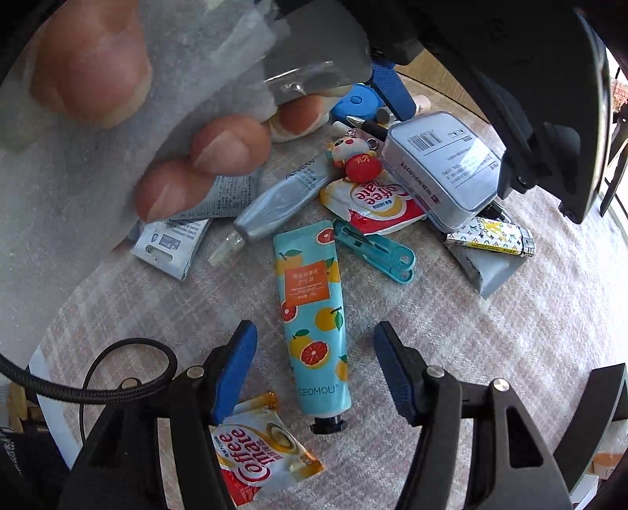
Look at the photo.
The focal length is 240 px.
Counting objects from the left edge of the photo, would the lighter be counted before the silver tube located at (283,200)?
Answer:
No
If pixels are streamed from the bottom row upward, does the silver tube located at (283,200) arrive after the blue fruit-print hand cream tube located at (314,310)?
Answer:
Yes
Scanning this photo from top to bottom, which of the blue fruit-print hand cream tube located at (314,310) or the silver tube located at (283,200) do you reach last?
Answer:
The blue fruit-print hand cream tube
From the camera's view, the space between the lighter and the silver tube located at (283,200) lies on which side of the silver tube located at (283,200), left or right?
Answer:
Right
